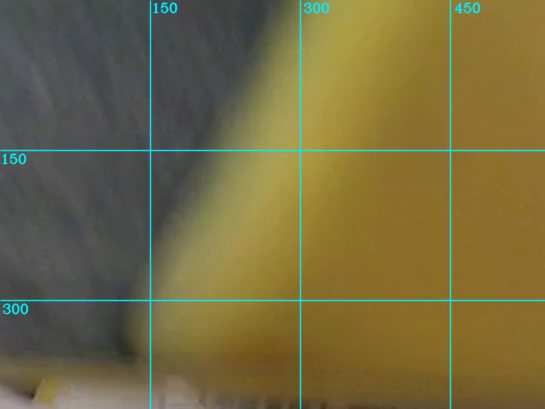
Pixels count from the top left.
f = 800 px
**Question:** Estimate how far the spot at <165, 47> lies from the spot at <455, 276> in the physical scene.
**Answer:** 0.015 metres

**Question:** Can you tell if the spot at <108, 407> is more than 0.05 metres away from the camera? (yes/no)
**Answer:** yes

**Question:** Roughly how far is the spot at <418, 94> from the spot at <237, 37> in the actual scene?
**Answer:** 0.008 metres

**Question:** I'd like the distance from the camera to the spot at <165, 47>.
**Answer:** 0.032 metres

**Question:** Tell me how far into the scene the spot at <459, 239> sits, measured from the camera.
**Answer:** 0.035 metres

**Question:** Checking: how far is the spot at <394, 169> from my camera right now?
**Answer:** 0.033 metres

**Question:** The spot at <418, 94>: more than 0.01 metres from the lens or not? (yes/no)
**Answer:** yes

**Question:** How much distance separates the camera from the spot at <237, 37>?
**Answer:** 0.033 metres

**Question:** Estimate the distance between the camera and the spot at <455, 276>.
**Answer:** 0.035 metres

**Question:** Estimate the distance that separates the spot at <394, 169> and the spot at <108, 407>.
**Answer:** 0.042 metres

